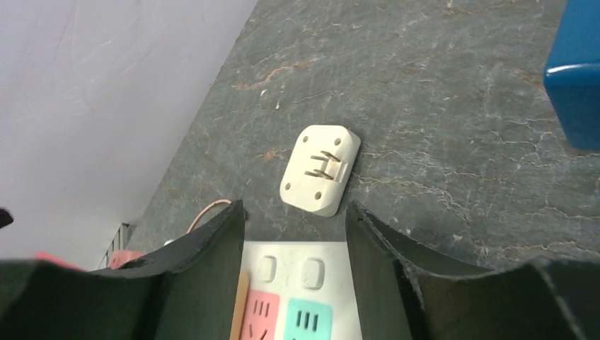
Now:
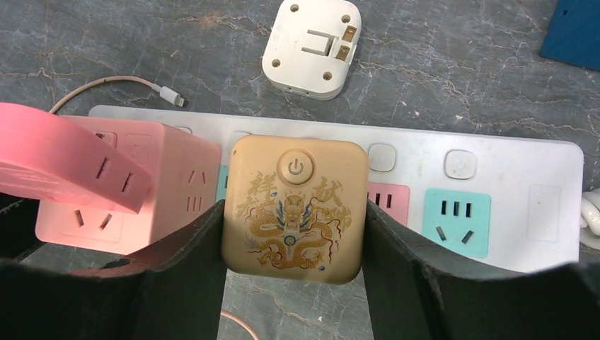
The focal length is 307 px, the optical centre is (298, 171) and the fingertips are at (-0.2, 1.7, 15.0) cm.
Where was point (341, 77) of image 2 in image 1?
[330, 196]
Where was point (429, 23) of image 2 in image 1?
[425, 129]
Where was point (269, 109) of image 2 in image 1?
[290, 225]
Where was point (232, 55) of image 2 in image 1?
[276, 180]
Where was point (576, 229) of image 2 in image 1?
out of view
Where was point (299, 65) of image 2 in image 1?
[301, 187]
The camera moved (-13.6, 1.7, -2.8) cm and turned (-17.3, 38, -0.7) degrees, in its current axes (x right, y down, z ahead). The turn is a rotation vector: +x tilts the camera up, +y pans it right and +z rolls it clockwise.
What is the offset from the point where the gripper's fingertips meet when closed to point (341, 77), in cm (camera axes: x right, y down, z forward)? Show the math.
In image 1: (330, 196)
Lens distortion: small
Corrected for the turn = (330, 196) rotated by (17.3, -38, 0.7) degrees = (102, 93)
Shift in x = 102 - 341 = -239 px
Pixels from centre = 102 - 298 = -196 px
Depth = (focal length * move right - pixels from centre * move ahead) / shift = (307 * (-13.6) - (-196) * (-2.8)) / (-239) = (-4175.2 - 548.8) / (-239) = -4724 / (-239) = 19.8 cm
Right of the camera = (x - centre x) * depth / focal length = (341 - 298) * 19.8 / 307 = 2.8 cm
Down from the camera = (y - centre y) * depth / focal length = (77 - 171) * 19.8 / 307 = -6.1 cm
From the fingertips = (right, down, depth) - fingertips = (2.8, -6.1, 19.8) - (-0.2, 1.7, 15.0) = (3.0, -7.8, 4.8) cm
If I closed now, would that point be between the fingertips? no
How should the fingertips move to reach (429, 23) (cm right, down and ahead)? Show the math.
In image 1: (425, 129)
Lens distortion: small
Corrected for the turn = (425, 129) rotated by (17.3, -38, 0.7) degrees = (214, 29)
Shift in x = 214 - 429 = -215 px
Pixels from centre = 214 - 298 = -84 px
Depth = (focal length * move right - pixels from centre * move ahead) / shift = (307 * (-13.6) - (-84) * (-2.8)) / (-215) = (-4175.2 - 235.2) / (-215) = -4410.4 / (-215) = 20.5 cm
Right of the camera = (x - centre x) * depth / focal length = (429 - 298) * 20.5 / 307 = 8.7 cm
Down from the camera = (y - centre y) * depth / focal length = (23 - 171) * 20.5 / 307 = -9.9 cm
From the fingertips = (right, down, depth) - fingertips = (8.7, -9.9, 20.5) - (-0.2, 1.7, 15.0) = (8.9, -11.6, 5.5) cm
If I closed now, would that point be between the fingertips? no
